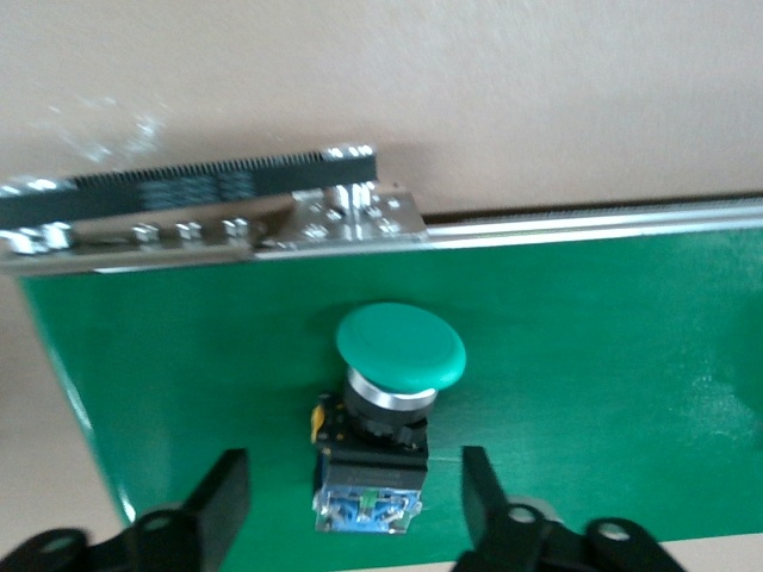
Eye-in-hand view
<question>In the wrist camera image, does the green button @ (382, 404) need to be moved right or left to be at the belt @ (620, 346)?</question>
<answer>Right.</answer>
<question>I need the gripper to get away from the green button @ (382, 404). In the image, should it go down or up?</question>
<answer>Down.</answer>
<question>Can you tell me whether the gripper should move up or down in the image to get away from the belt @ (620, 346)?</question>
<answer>Down.</answer>
